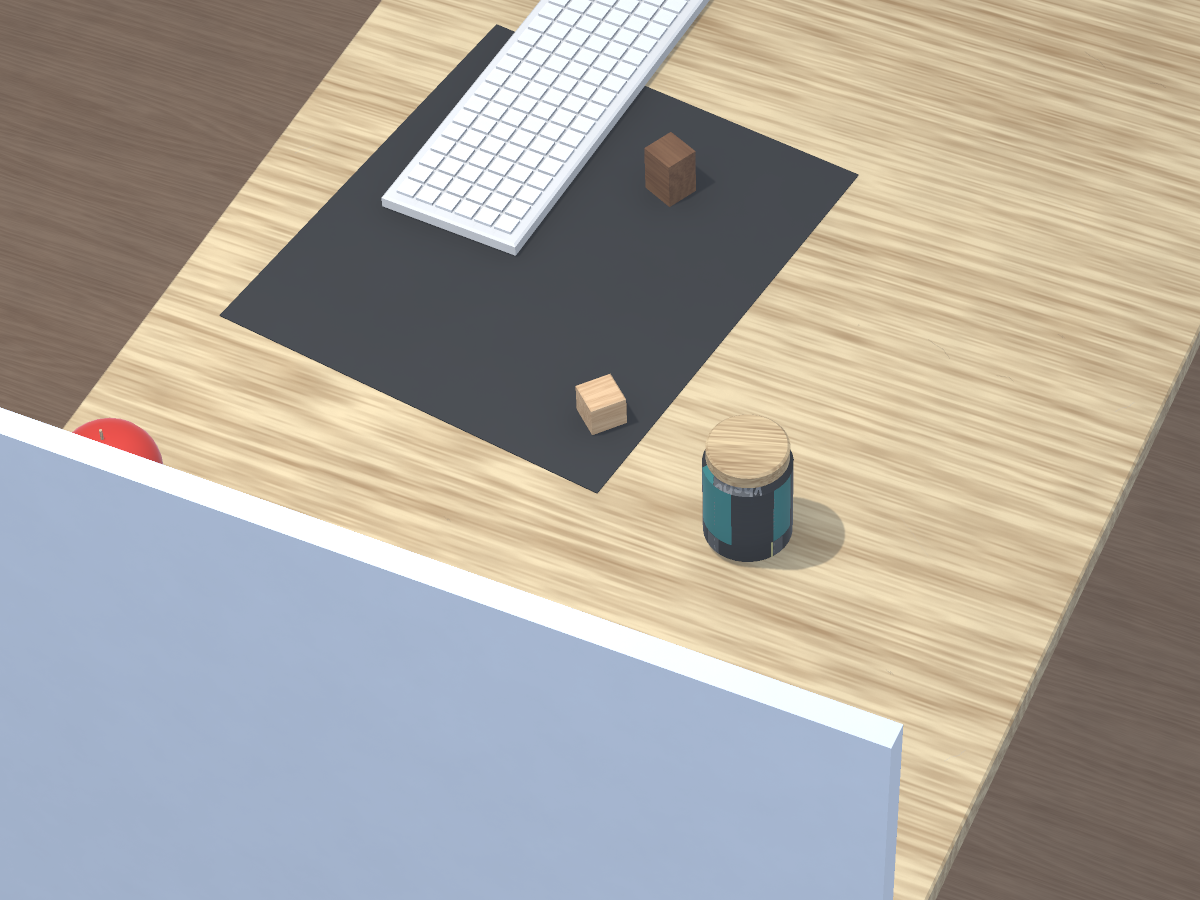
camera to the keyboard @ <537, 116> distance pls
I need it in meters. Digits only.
2.95

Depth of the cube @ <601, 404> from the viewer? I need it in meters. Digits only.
2.71

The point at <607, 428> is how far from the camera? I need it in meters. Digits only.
2.73

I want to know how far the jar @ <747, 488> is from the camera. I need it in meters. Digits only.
2.58

